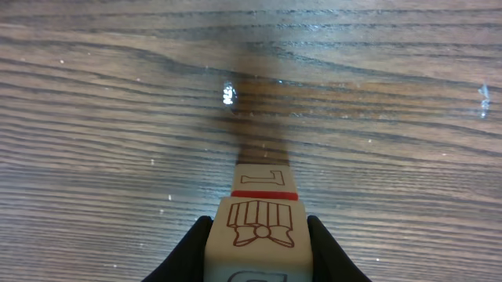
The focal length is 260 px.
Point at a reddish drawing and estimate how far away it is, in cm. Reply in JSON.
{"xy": [260, 219], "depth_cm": 8.5}
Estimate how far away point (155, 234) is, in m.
0.151
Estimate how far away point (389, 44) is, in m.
0.119
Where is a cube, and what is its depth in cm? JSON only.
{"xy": [259, 251], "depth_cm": 7.3}
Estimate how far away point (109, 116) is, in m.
0.131
